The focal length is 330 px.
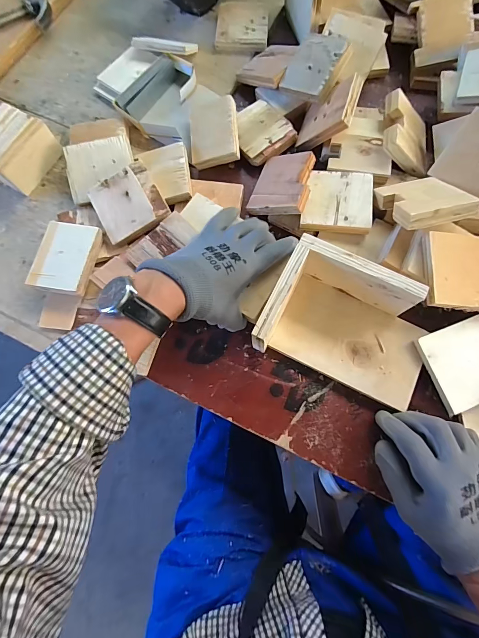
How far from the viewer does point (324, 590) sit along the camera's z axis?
43.9 centimetres

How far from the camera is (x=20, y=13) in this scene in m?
0.52

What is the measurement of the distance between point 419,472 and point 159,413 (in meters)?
0.83

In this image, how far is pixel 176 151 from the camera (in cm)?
45.6

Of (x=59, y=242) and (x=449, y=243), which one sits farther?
(x=59, y=242)

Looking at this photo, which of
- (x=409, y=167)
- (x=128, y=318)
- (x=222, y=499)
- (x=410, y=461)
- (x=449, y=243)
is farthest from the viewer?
(x=222, y=499)

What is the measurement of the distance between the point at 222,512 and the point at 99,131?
0.58 m

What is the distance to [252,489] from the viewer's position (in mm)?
521

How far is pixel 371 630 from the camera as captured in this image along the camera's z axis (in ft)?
1.26

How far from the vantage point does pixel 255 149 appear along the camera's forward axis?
0.46 m

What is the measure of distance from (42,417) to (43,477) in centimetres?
4.1

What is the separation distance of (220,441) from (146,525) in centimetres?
66.7

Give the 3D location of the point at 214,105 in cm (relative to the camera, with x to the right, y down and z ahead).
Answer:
(-3.6, -31.4, 45.9)

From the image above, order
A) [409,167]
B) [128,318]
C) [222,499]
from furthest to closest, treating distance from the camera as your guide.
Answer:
[222,499] → [409,167] → [128,318]

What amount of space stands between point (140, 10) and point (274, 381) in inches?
26.65

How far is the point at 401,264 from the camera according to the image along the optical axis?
1.277 feet

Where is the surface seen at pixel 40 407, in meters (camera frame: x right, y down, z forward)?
(-0.150, 0.066, 0.264)

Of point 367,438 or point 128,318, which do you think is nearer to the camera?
point 128,318

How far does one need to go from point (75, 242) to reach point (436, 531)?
0.52 m

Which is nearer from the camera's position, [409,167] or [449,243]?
[449,243]

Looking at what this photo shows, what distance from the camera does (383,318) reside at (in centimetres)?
40.2

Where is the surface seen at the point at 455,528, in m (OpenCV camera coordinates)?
(0.203, 0.194, 0.315)

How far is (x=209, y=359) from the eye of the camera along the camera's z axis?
1.382ft
